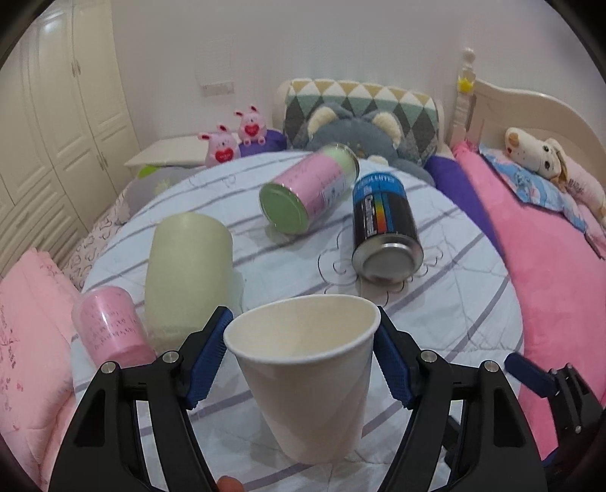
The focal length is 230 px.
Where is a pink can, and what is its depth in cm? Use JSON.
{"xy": [309, 189], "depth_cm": 22.9}
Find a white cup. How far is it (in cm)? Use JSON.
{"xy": [309, 382], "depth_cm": 7.2}
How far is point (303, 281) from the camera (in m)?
0.22
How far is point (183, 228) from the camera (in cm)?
17.0
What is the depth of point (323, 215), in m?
0.28
